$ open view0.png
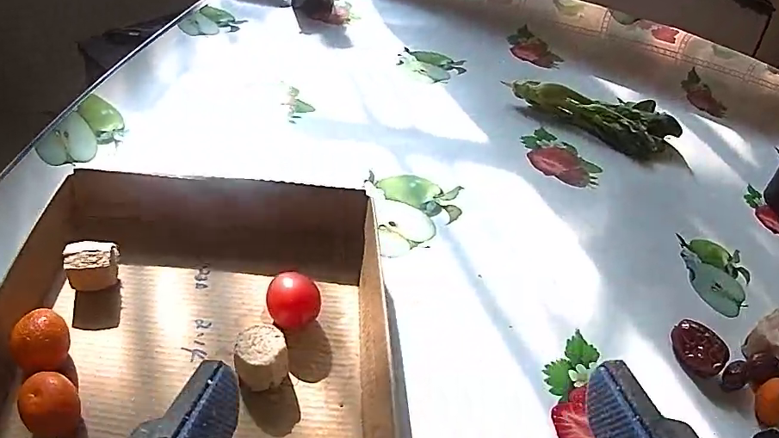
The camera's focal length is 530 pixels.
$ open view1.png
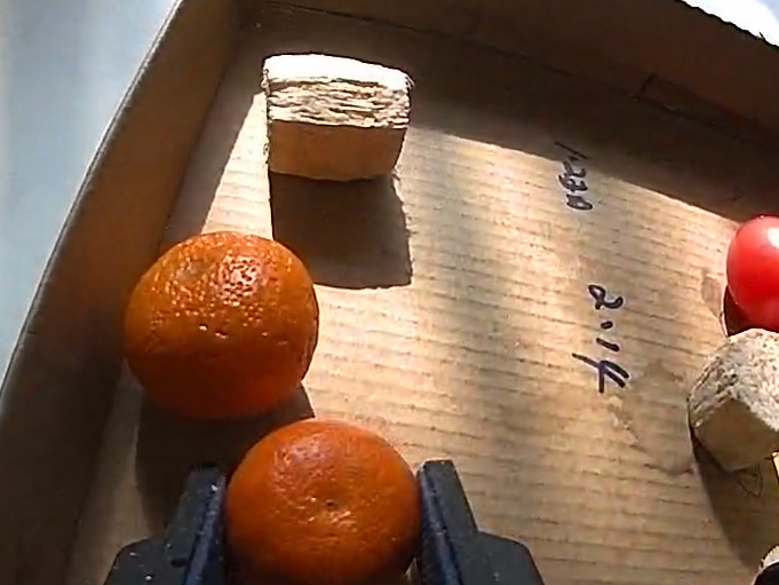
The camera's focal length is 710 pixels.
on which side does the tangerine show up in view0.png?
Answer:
left
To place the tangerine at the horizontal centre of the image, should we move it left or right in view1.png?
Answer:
right
